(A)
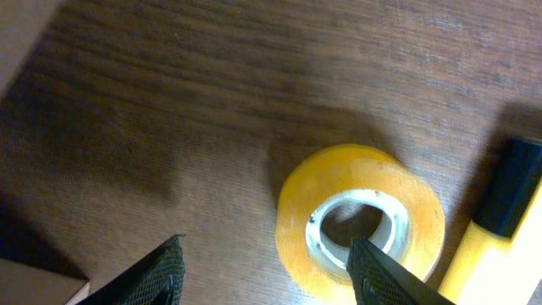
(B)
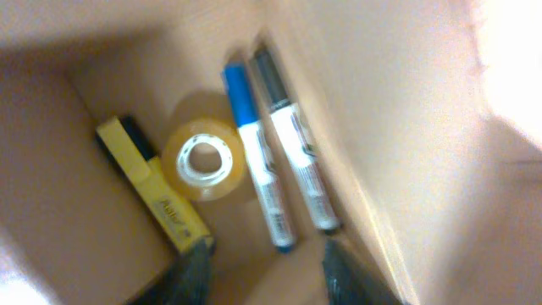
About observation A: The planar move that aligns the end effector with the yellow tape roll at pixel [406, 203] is 4.4 cm to the right and 2.0 cm up.
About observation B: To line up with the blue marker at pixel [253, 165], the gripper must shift left.
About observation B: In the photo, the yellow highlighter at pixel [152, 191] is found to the left of the gripper.
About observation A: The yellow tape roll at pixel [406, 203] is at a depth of 8.7 cm.
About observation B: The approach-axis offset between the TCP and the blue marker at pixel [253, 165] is 9.6 cm.
